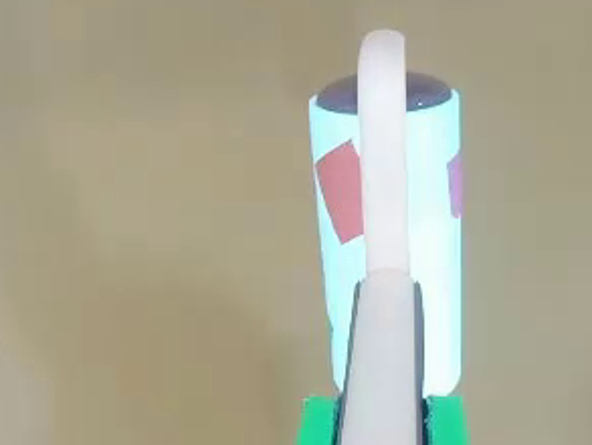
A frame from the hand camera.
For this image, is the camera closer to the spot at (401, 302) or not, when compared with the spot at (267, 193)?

yes

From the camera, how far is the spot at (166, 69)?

The spot at (166, 69) has a depth from the camera of 43 centimetres.

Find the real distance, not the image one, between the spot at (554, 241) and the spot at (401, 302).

The segment joining the spot at (554, 241) and the spot at (401, 302) has a length of 37 centimetres.

